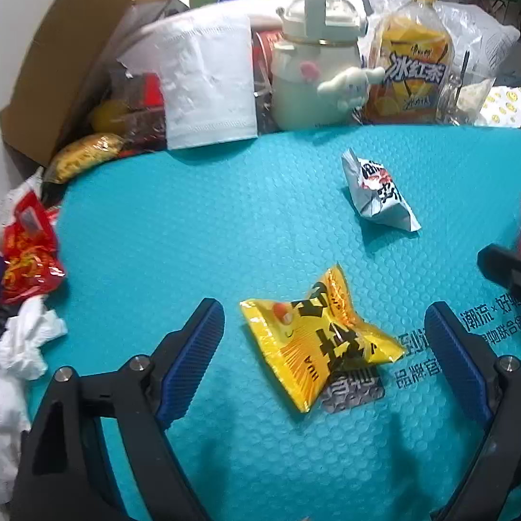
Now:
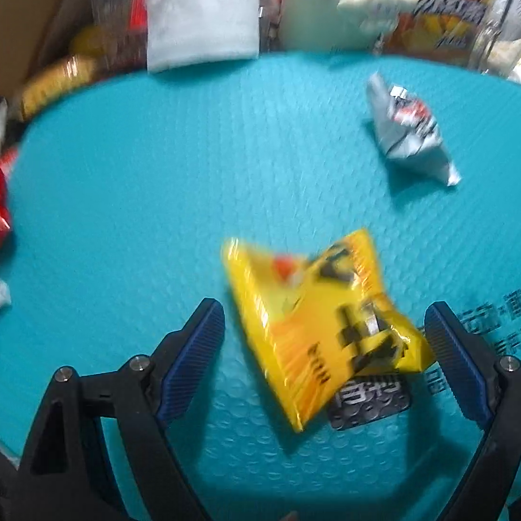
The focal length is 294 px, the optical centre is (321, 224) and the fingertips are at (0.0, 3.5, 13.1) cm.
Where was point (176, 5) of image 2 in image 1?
[188, 95]
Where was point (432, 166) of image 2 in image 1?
[395, 219]
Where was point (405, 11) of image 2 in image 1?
[375, 83]
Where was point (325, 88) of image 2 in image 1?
[311, 162]
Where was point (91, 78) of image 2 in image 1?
[119, 151]
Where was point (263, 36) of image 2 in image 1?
[259, 113]
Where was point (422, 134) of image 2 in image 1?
[384, 198]
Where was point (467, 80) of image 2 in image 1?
[433, 135]
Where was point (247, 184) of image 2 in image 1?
[257, 244]
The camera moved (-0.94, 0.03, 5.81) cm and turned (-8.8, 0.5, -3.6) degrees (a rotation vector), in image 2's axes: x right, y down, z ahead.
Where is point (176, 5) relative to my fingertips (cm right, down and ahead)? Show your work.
Match in image 1: (188, 95)
Lens distortion: too large to triangulate
Depth by eye ~ 14.6 cm
Right of the camera ~ -10.3 cm
Down from the camera ~ -15.6 cm
Offset = (right, down, depth) - fingertips = (-10.3, -15.6, 14.6) - (0.0, 3.5, 13.1) = (-10.3, -19.1, 1.5) cm
Between the fingers? no
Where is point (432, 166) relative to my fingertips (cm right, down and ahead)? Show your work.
Match in image 1: (395, 219)
Lens distortion: too large to triangulate
Depth by eye ~ 17.0 cm
Right of the camera ~ 6.8 cm
Down from the camera ~ -3.6 cm
Offset = (right, down, depth) - fingertips = (6.8, -3.6, 17.0) - (0.0, 3.5, 13.1) = (6.8, -7.1, 3.9) cm
Between the fingers? no
